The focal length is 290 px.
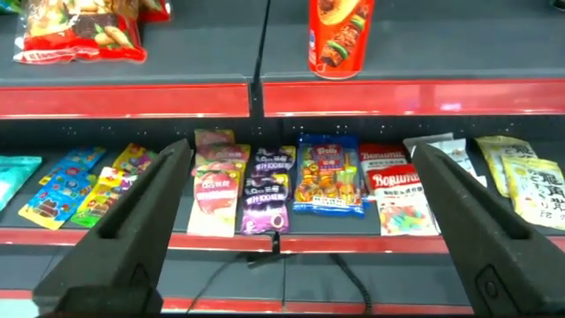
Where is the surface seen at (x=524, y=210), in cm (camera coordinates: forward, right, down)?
(64.8, 54.0, 10.4)

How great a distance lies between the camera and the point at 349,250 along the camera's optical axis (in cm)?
65.1

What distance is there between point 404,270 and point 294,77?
87.6 centimetres

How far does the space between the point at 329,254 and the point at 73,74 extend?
879 millimetres

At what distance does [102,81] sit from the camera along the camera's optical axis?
34.9 centimetres

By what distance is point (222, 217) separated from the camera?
2.180ft

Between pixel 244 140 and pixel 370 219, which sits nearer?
pixel 370 219

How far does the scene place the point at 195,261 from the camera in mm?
1001

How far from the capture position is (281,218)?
654 mm

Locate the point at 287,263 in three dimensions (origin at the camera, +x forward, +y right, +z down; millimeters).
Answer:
(990, 15, 339)

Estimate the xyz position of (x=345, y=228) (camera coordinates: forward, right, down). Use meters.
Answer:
(0.648, 0.140, 0.143)

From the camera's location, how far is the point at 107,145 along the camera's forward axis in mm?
839

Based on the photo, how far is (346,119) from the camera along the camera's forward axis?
0.773 meters

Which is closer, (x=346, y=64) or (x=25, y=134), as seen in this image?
(x=346, y=64)

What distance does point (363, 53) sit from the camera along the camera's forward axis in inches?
12.31

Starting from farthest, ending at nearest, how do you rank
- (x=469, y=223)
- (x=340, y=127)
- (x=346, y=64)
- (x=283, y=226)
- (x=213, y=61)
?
1. (x=340, y=127)
2. (x=283, y=226)
3. (x=213, y=61)
4. (x=346, y=64)
5. (x=469, y=223)

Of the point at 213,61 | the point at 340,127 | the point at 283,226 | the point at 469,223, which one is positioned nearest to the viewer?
the point at 469,223

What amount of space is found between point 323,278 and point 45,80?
882 mm

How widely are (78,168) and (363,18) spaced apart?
808mm

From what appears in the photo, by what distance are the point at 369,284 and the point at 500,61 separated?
804 millimetres

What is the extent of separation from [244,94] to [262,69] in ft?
0.131

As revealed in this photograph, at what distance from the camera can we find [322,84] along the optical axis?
12.84 inches

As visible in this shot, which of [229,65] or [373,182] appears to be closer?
[229,65]
